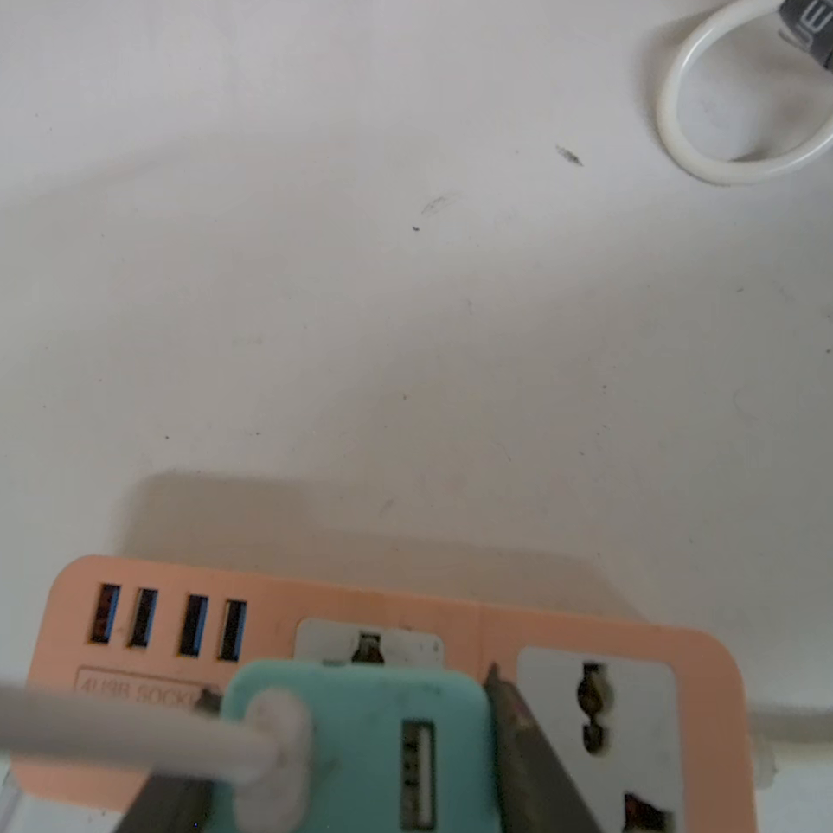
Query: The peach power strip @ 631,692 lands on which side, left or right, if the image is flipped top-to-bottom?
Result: Right
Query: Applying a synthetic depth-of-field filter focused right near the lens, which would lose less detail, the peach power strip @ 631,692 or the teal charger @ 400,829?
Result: The teal charger
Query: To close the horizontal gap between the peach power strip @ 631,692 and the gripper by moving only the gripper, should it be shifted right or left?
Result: Right
